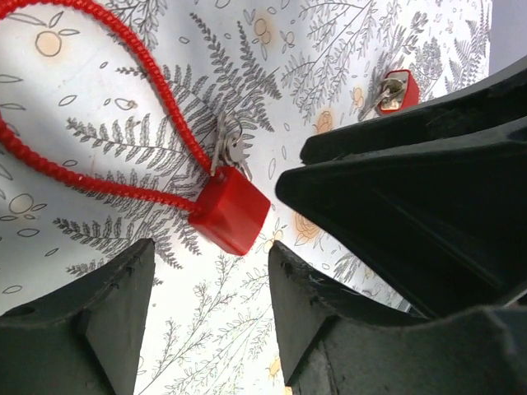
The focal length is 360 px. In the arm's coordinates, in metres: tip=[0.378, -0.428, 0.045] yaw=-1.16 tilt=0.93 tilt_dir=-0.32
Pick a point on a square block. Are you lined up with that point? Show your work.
Square block: pixel (228, 221)
Where the gripper would land if lowered straight down: (170, 230)
Offset right in the picture ≈ 0.019 m
Offset up in the picture ≈ 0.005 m
Picture right, in the arm's axes = (cos(yaw), sin(yaw)) = (cos(-1.16), sin(-1.16)) = (0.399, -0.917)
Picture up, in the arm's axes = (-sin(yaw), cos(yaw)) = (0.917, 0.399)
Move = offset right × picture right + offset up × picture up = 0.019 × (0.399, -0.917) + 0.005 × (0.917, 0.399) = (0.012, -0.015) m
Goal = tip + move = (0.378, -0.428) + (0.012, -0.015) = (0.390, -0.443) m
Distance to move = √(0.012² + (-0.015)²) = 0.019 m
Lined up (within 0.02 m)? 0.019 < 0.02, so yes
